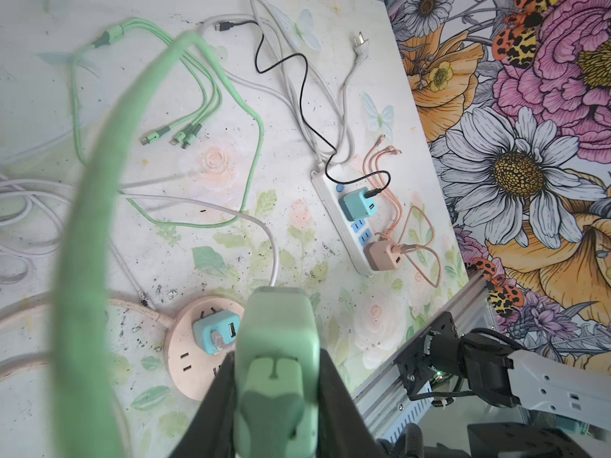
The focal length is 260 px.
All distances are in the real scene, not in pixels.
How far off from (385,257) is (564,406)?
0.768ft

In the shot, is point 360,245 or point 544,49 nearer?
point 360,245

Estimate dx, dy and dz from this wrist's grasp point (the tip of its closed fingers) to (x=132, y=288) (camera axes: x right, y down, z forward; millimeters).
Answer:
(-178, 13, 170)

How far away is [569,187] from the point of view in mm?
596

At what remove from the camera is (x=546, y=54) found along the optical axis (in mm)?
561

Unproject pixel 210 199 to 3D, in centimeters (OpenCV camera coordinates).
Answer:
(-12.8, -3.7, 33.0)

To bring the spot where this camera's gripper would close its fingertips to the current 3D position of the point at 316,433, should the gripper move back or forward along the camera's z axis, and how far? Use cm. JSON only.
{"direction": "back", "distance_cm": 3.0}

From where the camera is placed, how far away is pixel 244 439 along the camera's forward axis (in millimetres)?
59

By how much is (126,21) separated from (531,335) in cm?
101.5

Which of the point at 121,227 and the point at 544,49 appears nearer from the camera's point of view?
the point at 121,227

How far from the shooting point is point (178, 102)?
1.053 ft

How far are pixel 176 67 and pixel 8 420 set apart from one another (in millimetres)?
389

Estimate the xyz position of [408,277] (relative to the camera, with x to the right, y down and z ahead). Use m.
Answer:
(0.207, 0.091, 0.561)

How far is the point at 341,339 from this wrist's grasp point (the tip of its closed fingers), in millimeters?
363

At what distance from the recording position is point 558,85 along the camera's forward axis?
1.846 ft

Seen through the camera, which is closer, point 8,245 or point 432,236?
point 8,245

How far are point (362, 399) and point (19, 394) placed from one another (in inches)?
17.04

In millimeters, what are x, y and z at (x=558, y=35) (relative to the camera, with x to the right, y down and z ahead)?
(481, -348, 543)

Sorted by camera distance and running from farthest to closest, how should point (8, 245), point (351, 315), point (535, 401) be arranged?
1. point (351, 315)
2. point (535, 401)
3. point (8, 245)

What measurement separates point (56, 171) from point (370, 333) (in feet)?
1.61

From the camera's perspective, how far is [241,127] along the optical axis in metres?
0.37

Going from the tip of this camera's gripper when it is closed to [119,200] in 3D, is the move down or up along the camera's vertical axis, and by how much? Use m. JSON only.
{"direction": "up", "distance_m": 0.078}

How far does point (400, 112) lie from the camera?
638 mm

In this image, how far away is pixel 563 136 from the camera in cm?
57.9

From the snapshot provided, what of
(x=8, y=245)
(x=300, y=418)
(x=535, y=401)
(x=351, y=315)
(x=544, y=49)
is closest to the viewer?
(x=300, y=418)

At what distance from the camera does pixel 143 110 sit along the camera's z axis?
0.963ft

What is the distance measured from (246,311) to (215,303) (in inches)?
9.05
